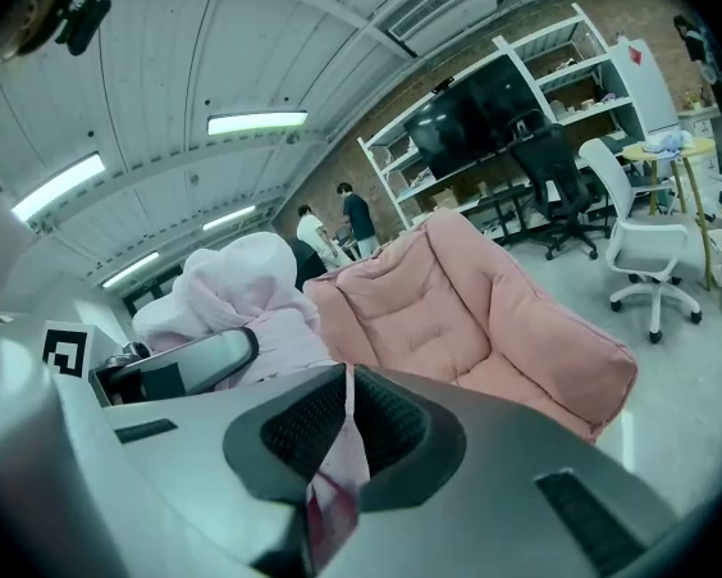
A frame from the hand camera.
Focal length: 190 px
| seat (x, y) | x=467, y=321 |
